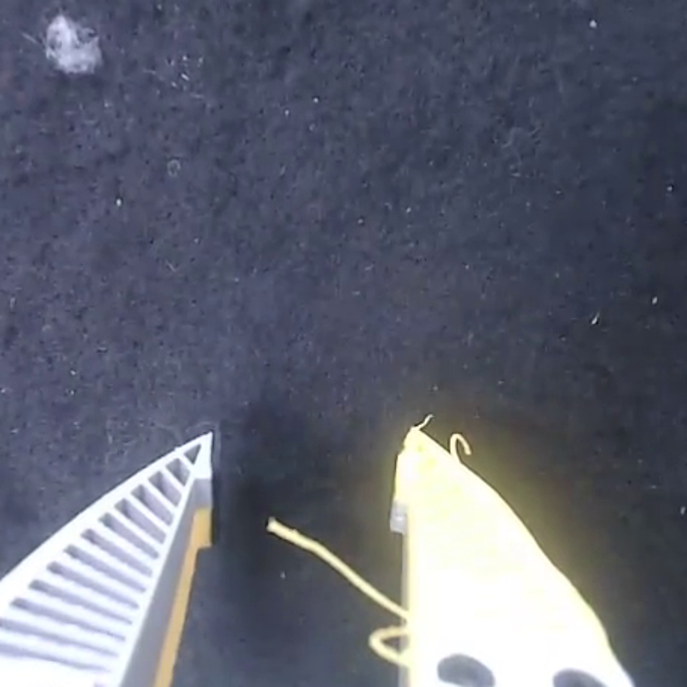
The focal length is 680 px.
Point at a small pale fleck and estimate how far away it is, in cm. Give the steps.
Position in the image: (73, 41)
Endpoints: (46, 35), (101, 62)
Size in the image = √((101 - 46)² + (62 - 35)²) = 61 px
True size ≈ 1.3 cm
Depth = focal length × true size / size in the image = 680 × 1.3 / 61 = 14.5 cm
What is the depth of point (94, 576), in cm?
8.8
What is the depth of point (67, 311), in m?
0.144
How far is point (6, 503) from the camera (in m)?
0.142
